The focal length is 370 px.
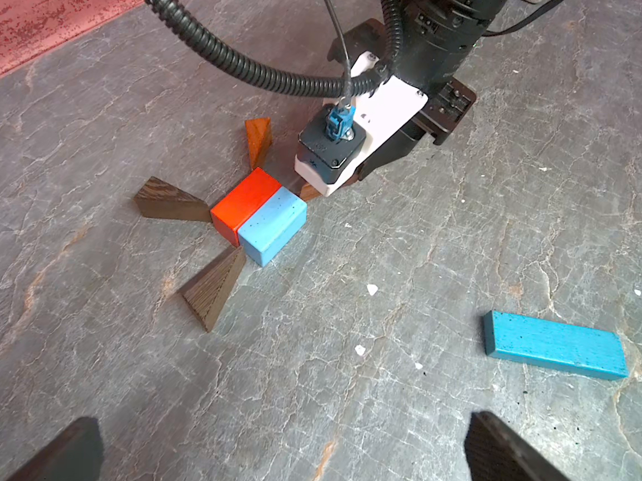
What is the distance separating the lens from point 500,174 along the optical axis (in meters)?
0.384

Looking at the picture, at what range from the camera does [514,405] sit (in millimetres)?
286

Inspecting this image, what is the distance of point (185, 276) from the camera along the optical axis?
30.8 centimetres

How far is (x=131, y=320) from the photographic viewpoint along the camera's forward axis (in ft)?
0.941

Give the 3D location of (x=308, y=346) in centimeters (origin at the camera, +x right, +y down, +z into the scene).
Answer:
(-1.1, 7.5, 29.1)

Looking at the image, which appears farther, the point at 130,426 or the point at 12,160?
the point at 12,160

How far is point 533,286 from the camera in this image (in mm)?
331

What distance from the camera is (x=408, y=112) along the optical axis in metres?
0.246

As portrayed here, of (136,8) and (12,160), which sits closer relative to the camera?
(12,160)

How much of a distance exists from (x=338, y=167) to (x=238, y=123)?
0.216m

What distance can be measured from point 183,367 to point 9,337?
140mm

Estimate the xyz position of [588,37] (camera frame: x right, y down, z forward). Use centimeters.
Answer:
(33.8, -24.4, 50.1)

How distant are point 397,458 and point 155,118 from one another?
370mm

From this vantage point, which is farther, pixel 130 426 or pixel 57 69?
pixel 57 69

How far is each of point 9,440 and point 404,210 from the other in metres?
0.348

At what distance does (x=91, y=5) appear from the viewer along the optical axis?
1.507ft

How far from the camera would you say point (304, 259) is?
1.064 feet
